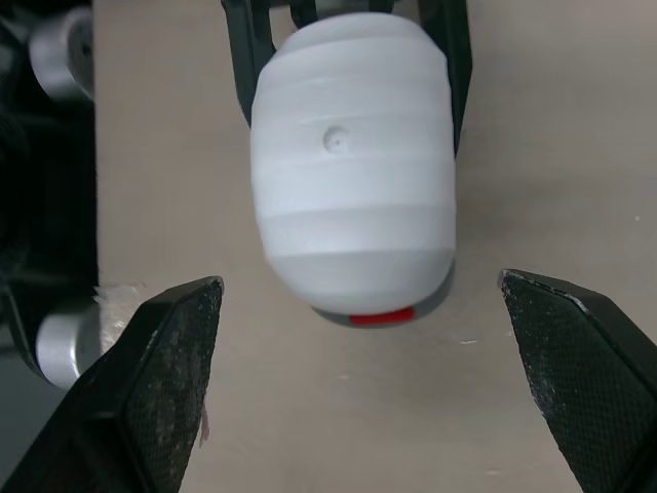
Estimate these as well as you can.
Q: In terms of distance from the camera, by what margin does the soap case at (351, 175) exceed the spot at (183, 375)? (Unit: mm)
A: Close to 29 millimetres.
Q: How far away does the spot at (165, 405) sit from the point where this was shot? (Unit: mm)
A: Its depth is about 66 millimetres.
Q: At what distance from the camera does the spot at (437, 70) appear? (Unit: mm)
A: I'd estimate 111 millimetres.
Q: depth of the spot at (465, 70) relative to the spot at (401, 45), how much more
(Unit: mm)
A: 23 millimetres farther.
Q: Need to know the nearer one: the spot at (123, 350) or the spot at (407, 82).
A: That's the spot at (123, 350).
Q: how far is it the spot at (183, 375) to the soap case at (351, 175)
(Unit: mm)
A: It comes to 60 millimetres.
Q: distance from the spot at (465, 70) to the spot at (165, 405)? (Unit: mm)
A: That's roughly 127 millimetres.
